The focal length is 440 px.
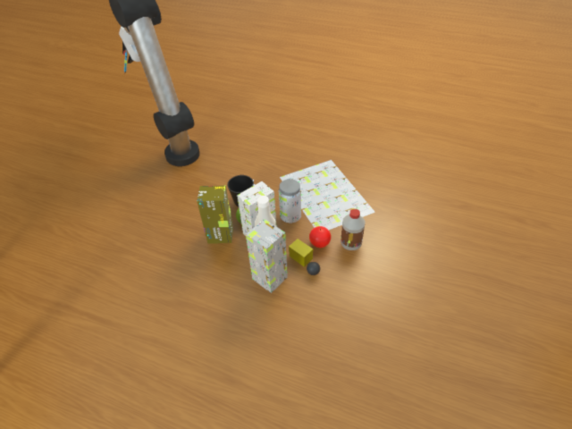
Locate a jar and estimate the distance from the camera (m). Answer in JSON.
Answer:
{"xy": [290, 200], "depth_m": 1.336}

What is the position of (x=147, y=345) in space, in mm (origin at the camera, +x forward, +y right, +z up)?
(1143, -363, -342)

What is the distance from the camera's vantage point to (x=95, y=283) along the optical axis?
1280mm

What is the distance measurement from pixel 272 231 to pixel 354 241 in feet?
0.982

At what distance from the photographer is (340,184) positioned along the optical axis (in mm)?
1534

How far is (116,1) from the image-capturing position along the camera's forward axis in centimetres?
126.4

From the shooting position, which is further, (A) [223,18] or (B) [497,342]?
(A) [223,18]

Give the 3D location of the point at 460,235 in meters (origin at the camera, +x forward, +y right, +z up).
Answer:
(1.362, 0.544, -0.065)

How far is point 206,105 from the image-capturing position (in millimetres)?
1895

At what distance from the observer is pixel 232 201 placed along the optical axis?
58.79 inches

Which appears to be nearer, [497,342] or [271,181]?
[497,342]

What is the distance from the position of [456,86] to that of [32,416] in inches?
76.26

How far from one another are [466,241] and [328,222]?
42.9 centimetres

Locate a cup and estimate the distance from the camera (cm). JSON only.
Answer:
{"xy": [239, 186], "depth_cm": 148.6}

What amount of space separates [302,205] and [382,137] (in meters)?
0.482

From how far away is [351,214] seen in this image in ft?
4.113

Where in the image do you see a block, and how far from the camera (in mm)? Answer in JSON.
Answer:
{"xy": [300, 252], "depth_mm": 1275}

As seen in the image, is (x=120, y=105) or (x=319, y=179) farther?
(x=120, y=105)

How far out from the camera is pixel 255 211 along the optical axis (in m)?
1.267

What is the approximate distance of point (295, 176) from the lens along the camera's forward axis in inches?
61.79
